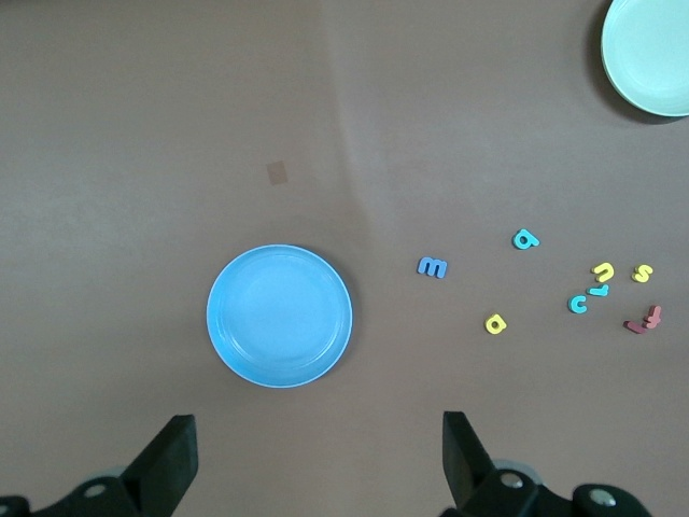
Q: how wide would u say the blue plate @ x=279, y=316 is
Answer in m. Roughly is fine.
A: Just about 0.20 m.
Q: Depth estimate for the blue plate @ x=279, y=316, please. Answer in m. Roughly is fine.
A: I'd say 0.58 m.
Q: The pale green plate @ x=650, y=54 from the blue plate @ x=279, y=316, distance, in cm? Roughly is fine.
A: 61 cm or so.
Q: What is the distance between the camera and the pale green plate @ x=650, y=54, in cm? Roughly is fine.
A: Approximately 55 cm.
